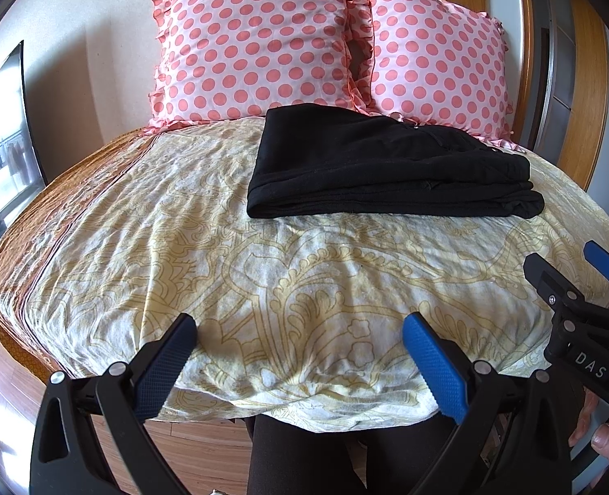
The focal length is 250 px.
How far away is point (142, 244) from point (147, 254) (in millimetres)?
14

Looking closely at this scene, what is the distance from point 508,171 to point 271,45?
1.531ft

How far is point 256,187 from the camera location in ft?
0.582

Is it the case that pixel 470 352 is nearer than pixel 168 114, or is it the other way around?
pixel 470 352

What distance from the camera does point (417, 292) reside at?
0.131 m

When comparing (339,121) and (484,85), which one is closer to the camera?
(339,121)

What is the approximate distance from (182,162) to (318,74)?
329 mm

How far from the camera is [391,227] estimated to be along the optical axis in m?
0.177

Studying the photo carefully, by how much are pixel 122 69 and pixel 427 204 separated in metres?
0.809

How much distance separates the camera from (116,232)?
17.3 centimetres

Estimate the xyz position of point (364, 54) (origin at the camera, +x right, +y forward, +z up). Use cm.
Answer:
(14.5, 45.6, 46.3)

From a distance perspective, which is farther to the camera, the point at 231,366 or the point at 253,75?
the point at 253,75

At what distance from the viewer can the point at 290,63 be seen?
0.398m

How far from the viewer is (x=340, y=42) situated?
0.395 meters

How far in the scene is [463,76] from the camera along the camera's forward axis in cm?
36.6

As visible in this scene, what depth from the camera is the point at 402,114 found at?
0.439 m

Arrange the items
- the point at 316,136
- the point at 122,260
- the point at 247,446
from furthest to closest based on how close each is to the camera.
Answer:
the point at 247,446 → the point at 316,136 → the point at 122,260

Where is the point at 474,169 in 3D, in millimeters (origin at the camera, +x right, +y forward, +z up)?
(148, 174, 68)

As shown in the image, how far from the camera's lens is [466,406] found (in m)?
0.051

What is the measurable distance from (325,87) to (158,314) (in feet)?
1.607

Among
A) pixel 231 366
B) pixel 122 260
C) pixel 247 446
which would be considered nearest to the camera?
pixel 231 366

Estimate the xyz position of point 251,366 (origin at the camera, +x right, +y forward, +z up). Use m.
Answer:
(-0.024, 0.103, -0.054)

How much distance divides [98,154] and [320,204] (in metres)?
0.553
